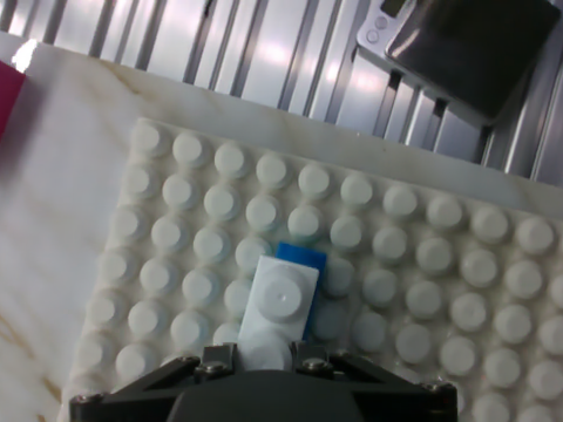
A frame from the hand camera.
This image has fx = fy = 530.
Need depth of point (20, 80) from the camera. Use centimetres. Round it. 42 cm
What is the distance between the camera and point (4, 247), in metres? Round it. 0.42 m
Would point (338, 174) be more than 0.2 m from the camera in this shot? yes
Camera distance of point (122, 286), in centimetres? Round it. 39 cm
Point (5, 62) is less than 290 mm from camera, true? no
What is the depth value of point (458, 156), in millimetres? 423 mm
